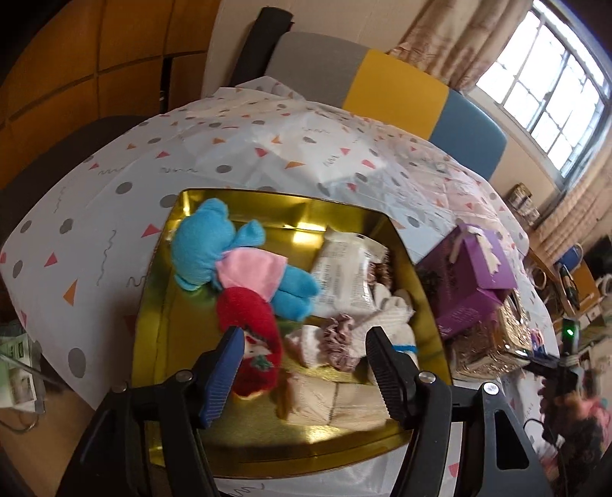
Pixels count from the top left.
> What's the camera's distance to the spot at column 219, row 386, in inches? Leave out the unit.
3.1
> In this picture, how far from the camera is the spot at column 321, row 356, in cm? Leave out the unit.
19.1
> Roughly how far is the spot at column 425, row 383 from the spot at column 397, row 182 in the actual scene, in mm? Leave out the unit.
578
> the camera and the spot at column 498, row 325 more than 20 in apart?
No
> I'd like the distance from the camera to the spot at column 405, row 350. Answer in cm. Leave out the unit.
19.5
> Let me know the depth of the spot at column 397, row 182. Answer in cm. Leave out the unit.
54.5
